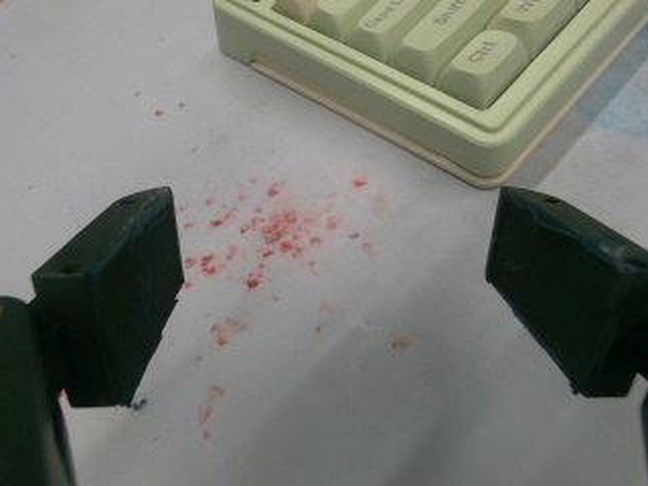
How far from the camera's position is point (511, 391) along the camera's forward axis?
11.1cm

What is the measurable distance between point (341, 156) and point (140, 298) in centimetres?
9.8

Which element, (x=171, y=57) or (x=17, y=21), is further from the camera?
(x=17, y=21)

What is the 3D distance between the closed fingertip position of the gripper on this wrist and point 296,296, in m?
0.040

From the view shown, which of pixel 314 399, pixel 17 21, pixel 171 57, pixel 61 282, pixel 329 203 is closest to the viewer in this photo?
pixel 61 282

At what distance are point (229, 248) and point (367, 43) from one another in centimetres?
8.4

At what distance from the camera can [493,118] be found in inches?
4.93

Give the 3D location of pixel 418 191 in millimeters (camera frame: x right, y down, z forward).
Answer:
(31, -17, 146)

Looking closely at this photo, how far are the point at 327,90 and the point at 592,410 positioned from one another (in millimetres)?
131

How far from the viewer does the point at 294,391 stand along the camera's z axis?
12.6cm

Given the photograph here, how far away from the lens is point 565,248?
81mm

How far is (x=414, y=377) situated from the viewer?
0.391ft

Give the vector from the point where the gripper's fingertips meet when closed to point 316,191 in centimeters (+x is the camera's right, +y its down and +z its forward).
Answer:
(-0.4, -1.4, 5.0)

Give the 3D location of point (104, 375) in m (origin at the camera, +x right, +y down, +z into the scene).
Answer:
(-0.038, 0.023, 0.074)

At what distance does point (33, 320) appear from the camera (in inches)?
2.72

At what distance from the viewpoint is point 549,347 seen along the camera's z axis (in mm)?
87

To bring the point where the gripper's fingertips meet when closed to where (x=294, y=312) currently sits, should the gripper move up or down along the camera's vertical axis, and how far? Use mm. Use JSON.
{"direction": "down", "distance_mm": 26}

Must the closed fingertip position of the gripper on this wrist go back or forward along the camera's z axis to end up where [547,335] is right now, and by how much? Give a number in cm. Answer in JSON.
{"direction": "back", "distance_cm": 2.0}

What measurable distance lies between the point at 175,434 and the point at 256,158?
0.102 m

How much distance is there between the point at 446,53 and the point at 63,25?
0.259m

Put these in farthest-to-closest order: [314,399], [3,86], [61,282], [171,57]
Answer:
[3,86]
[171,57]
[314,399]
[61,282]

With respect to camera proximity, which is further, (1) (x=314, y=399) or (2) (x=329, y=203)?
(2) (x=329, y=203)

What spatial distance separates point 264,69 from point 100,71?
10.6cm

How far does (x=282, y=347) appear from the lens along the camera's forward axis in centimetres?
13.3

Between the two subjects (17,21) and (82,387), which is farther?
(17,21)

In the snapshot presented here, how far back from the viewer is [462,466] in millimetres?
106

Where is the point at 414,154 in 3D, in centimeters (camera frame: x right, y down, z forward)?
(3.1, -3.1, 15.3)
